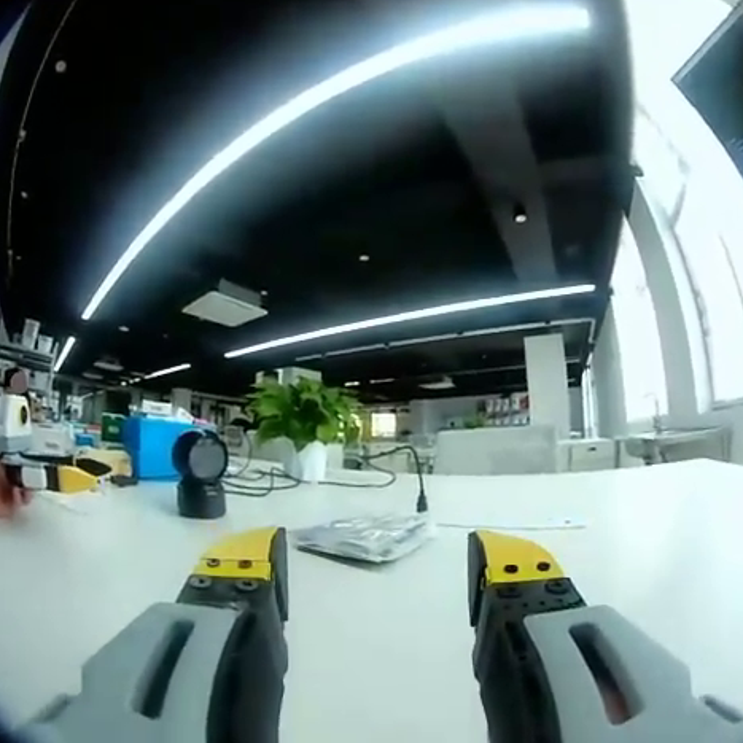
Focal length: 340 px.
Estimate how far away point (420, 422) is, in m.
5.326
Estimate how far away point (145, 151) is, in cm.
164.7
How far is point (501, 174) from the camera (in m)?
2.182
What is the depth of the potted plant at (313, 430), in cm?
100.3
